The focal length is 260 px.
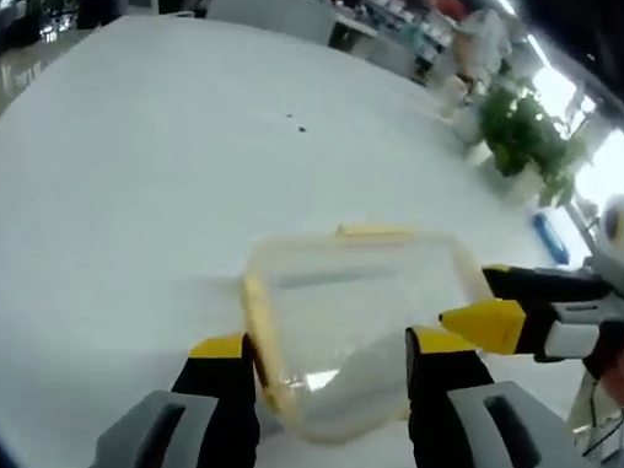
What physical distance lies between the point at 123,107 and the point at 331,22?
79.3 cm

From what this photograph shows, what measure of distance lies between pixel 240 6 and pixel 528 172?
954mm

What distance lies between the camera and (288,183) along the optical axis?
10.36 inches

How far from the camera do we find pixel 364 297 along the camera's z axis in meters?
0.183

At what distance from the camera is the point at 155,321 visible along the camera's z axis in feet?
0.473

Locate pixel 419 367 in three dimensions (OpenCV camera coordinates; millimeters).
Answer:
(36, 48, 77)

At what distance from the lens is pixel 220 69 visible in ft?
1.201

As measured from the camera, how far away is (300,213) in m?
0.247

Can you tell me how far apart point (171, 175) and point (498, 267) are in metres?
0.307

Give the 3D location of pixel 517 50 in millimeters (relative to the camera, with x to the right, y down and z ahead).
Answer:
(4009, -3527, 2889)

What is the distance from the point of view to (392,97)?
0.614 meters

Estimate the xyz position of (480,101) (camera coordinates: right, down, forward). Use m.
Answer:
(0.464, -0.360, 0.537)

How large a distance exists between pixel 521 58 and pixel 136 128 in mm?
6042

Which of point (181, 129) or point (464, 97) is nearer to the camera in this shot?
point (181, 129)

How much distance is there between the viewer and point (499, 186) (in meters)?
0.562

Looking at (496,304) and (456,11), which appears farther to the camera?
(456,11)

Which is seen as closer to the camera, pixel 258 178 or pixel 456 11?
pixel 258 178

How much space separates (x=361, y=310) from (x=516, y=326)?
0.105m

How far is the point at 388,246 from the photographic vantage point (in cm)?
20.8

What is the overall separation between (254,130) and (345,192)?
13.4cm

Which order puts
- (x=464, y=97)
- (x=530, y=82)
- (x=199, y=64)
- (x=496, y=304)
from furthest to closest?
(x=464, y=97) → (x=530, y=82) → (x=199, y=64) → (x=496, y=304)

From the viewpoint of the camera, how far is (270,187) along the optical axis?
0.252m

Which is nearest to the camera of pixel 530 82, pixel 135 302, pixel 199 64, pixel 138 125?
pixel 135 302
